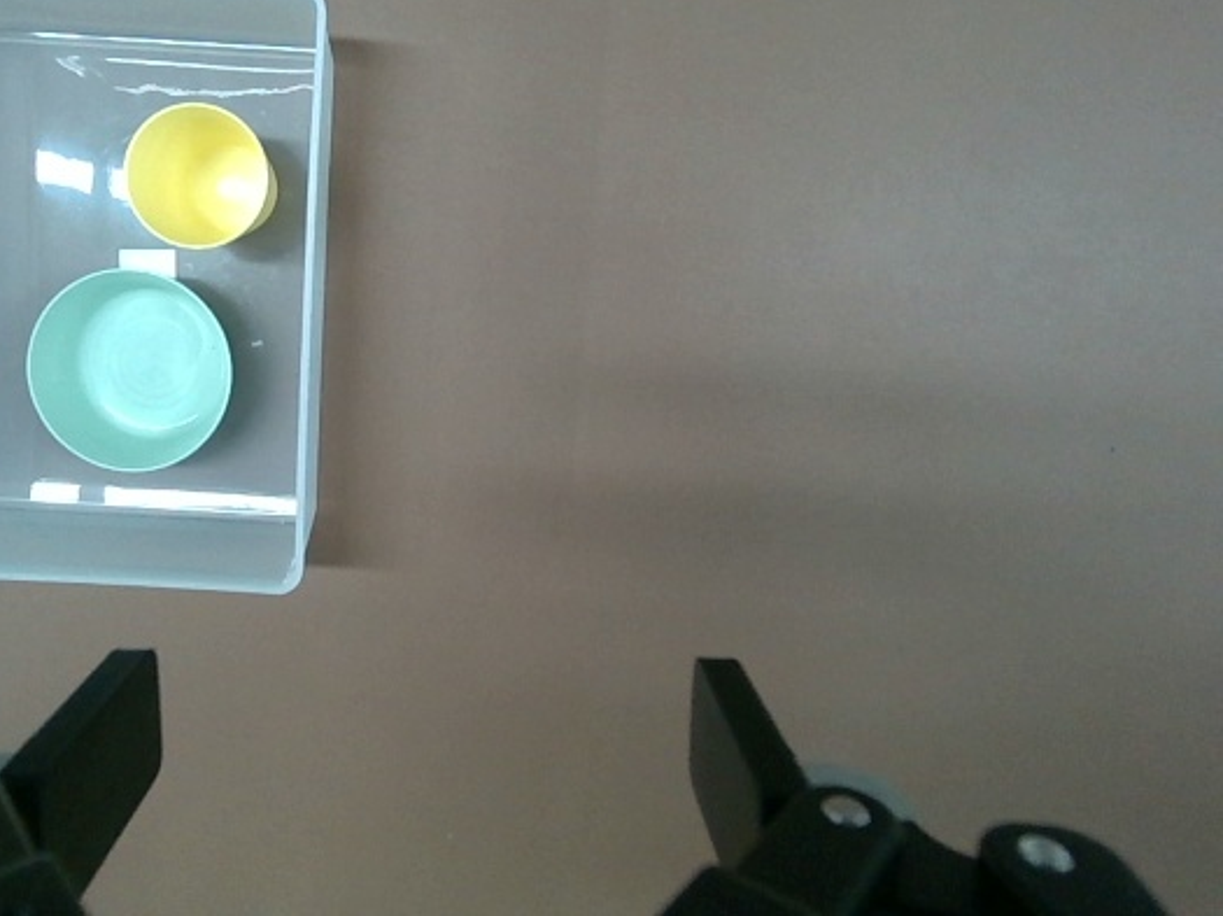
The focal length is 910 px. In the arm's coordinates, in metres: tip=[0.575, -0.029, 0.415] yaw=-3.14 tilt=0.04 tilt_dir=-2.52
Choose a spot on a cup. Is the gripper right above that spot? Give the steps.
Cup: pixel (194, 173)
Where the gripper would land: (450, 421)
Error right in the image ~ -0.146 m
Error up in the image ~ 0.153 m
Image right, in the arm's axes = (cos(yaw), sin(yaw)) = (cos(-3.14), sin(-3.14)) = (-1.000, -0.002)
Image up, in the arm's axes = (-sin(yaw), cos(yaw)) = (0.002, -1.000)
Move = error right * image right + error up * image up = -0.146 * (-1.000, -0.002) + 0.153 * (0.002, -1.000) = (0.146, -0.153) m
Target = tip + move = (0.575, -0.029) + (0.146, -0.153) = (0.721, -0.182) m
Distance to move = sqrt(0.146**2 + (-0.153)**2) = 0.211 m
Lined up (within 0.02 m)? 0.211 >= 0.02, so no
